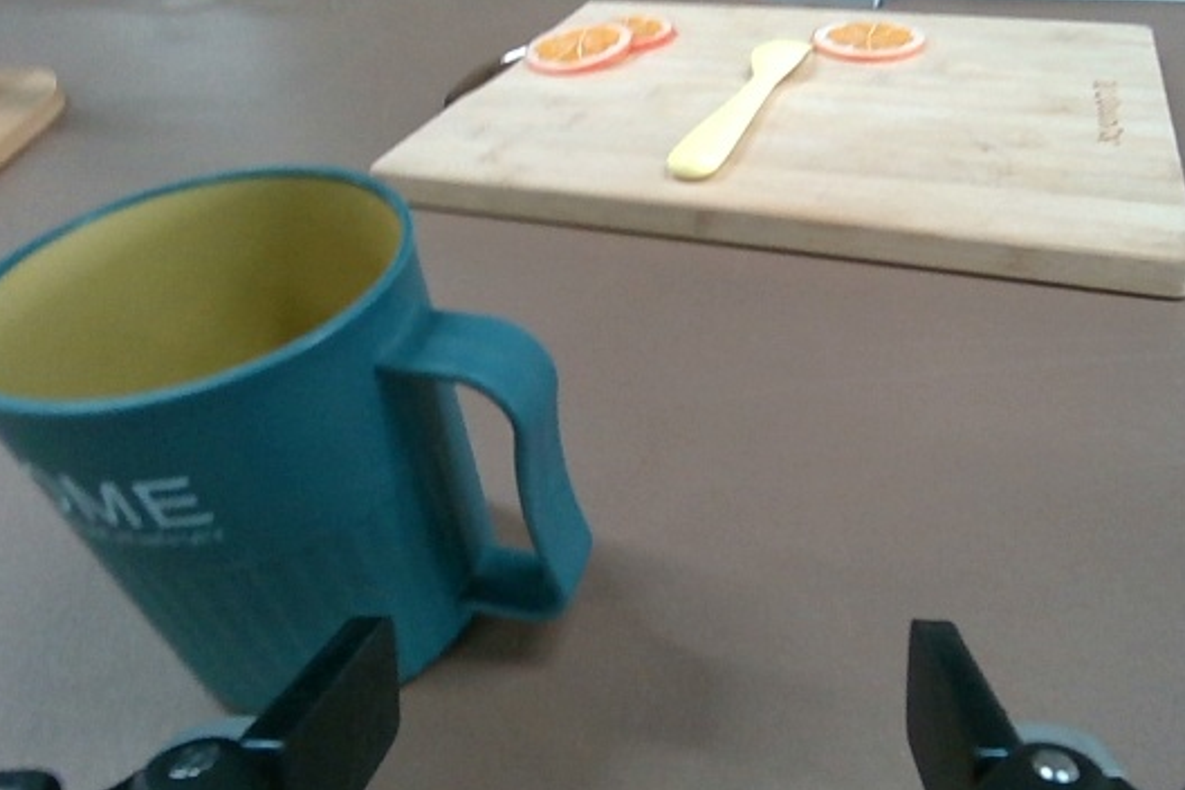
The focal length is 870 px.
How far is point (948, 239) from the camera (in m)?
0.310
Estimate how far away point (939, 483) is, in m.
0.238
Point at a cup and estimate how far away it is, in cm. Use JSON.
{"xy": [263, 461], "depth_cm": 14.6}
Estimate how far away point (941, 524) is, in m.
0.227
